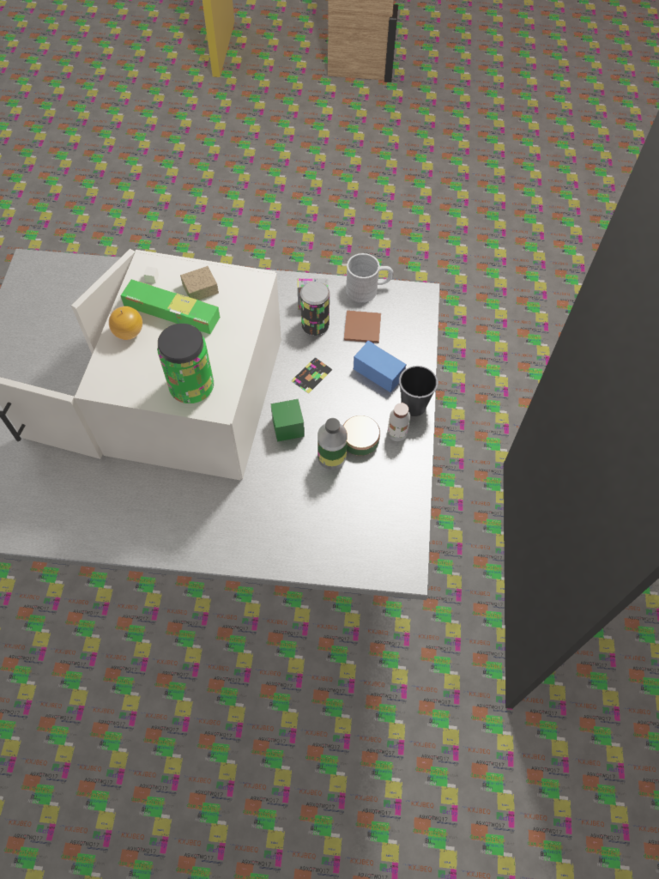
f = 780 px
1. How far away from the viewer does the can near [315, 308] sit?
1.75 metres or so.
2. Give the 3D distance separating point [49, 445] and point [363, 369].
roughly 0.70 metres
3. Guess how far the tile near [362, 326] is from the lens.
The camera is 1.84 metres from the tile near [362, 326].
